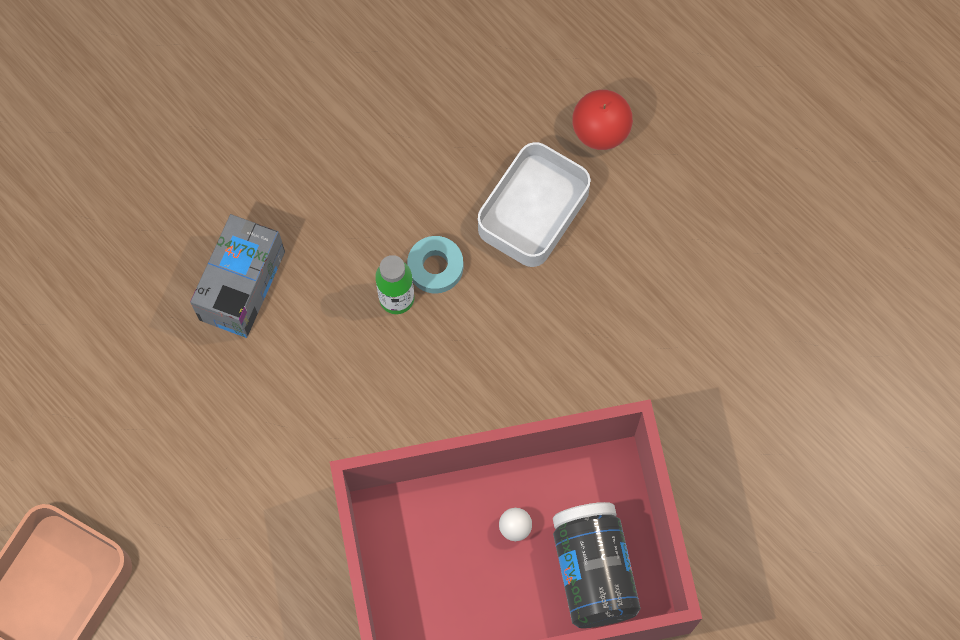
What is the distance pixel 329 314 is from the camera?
2.237 meters

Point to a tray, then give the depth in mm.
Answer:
(533, 204), 2278 mm

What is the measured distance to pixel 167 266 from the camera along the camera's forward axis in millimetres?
2258

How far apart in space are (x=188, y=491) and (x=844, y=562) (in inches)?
31.39

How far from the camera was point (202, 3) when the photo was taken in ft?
7.778

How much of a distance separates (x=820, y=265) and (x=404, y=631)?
695mm

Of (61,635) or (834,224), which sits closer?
(61,635)

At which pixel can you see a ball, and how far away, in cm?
[515, 524], 211.2 cm

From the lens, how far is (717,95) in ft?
7.635

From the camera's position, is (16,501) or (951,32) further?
(951,32)

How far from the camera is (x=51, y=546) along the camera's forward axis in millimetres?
2146

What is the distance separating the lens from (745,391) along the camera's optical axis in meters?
2.205

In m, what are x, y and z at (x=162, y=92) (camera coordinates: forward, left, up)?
(2.331, 0.415, 0.298)

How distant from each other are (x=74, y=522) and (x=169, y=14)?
69.8 centimetres

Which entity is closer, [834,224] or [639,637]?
[639,637]

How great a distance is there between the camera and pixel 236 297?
7.104ft

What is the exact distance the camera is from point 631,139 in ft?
7.574

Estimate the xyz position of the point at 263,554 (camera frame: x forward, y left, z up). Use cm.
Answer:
(214.5, 26.1, -28.2)

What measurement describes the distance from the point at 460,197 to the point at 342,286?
7.53 inches
